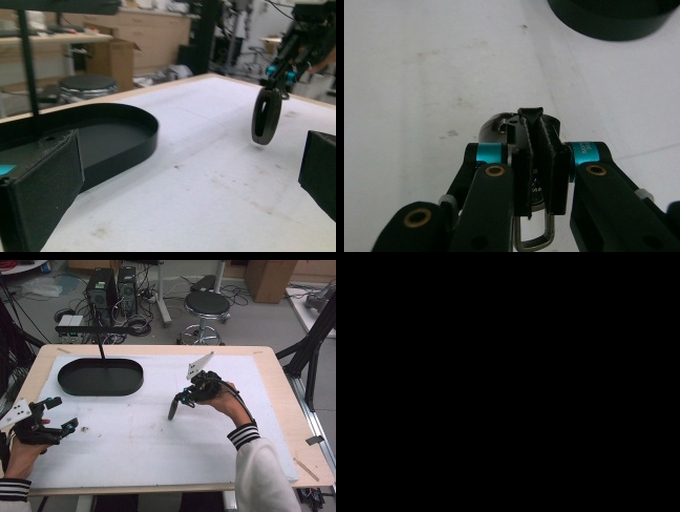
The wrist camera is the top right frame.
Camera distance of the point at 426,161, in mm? 196 millimetres.
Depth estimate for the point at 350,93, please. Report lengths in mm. 221 millimetres.
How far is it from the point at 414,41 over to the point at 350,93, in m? 0.084 metres.
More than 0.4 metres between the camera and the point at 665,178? No.
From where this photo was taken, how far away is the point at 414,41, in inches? 9.7 inches.
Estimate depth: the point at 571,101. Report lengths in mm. 222 millimetres.
